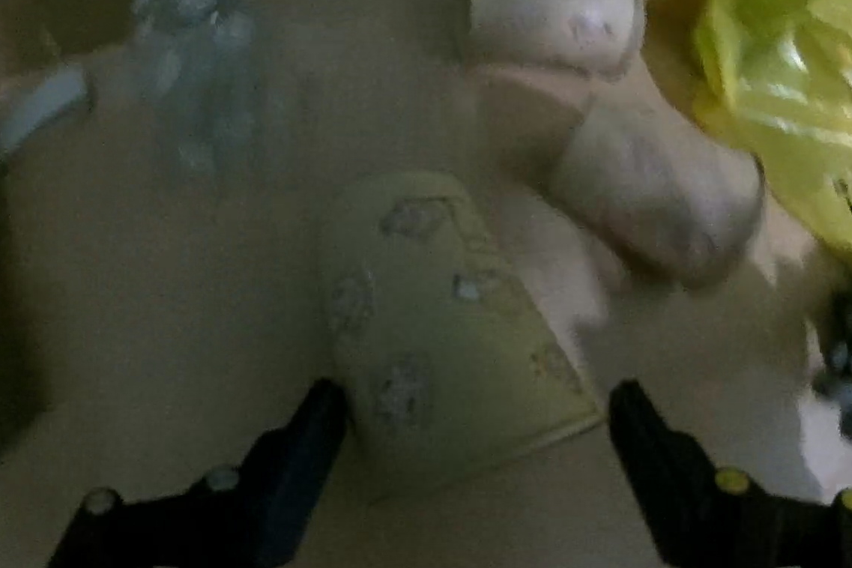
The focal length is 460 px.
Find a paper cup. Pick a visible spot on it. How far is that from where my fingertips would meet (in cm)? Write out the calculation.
Where the fingertips would meet: at (473, 394), depth: about 13.1 cm
Paper cup: at (447, 330), depth: about 11.0 cm
Ahead = object depth - fingertip depth = 11.0 - 13.1 = -2.1 cm
Right of the fingertips: about -0.6 cm
Down from the fingertips: about -2.2 cm
Distance = sqrt(ahead^2 + right^2 + down^2) = sqrt((-2.1)^2 + (-0.6)^2 + (-2.2)^2) = 3.1 cm
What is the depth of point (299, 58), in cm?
20.2
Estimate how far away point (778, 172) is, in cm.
25.1
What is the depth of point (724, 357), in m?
0.21
